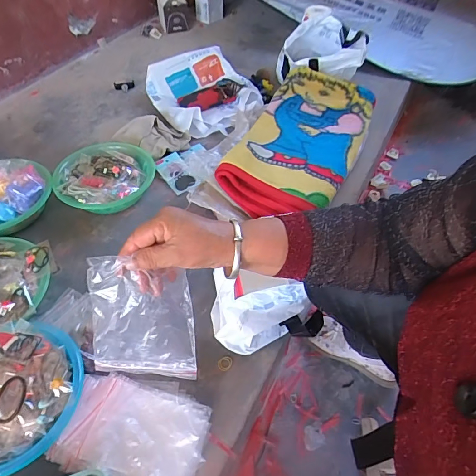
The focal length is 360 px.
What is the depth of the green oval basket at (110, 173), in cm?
89.7
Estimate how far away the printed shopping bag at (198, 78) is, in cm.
114.5
